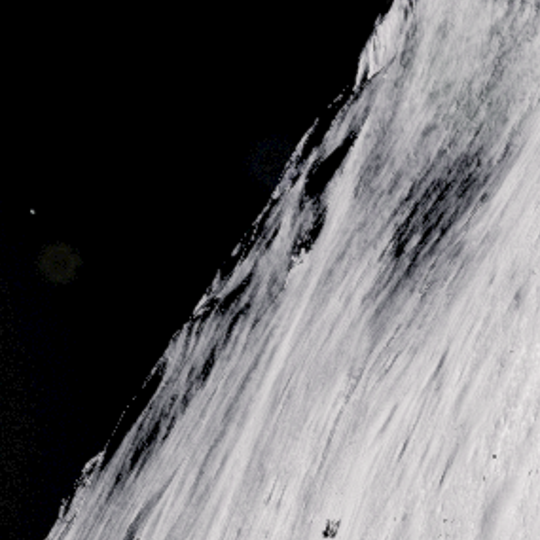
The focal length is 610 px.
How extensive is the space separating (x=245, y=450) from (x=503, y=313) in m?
49.2

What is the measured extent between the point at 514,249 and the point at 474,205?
14.9 meters

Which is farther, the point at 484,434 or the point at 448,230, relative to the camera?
the point at 448,230

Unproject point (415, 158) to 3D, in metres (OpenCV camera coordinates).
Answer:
(14.33, -11.82, 65.66)

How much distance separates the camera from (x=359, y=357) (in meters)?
29.0

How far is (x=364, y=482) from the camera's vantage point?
51.6 ft

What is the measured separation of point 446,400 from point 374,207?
5952 cm

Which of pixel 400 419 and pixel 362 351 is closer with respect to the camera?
pixel 400 419

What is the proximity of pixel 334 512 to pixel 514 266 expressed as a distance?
9.73 metres

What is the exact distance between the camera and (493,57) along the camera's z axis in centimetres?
5901

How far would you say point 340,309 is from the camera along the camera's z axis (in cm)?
4426

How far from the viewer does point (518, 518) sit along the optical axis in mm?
6628

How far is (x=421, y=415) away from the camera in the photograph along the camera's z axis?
14.0 meters

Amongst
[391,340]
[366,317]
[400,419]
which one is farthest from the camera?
[366,317]

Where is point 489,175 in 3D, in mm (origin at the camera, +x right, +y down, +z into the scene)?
(10249, -4776, 31714)

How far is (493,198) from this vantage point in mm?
26113

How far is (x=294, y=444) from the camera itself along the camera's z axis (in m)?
33.8

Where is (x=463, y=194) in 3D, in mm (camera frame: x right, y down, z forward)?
(9796, -4200, 34392)

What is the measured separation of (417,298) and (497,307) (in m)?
13.0

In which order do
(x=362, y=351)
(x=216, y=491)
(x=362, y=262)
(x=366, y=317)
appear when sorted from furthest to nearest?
(x=216, y=491)
(x=362, y=262)
(x=366, y=317)
(x=362, y=351)

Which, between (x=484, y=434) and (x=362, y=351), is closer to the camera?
(x=484, y=434)

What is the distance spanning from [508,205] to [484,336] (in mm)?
9785

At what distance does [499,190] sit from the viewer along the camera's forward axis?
85.6ft
